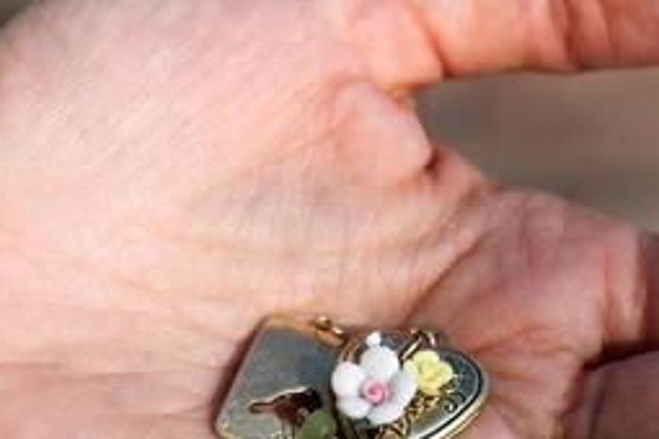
Input: width of the white ceramic flower (mm)? Leave out the unit.
Output: 11
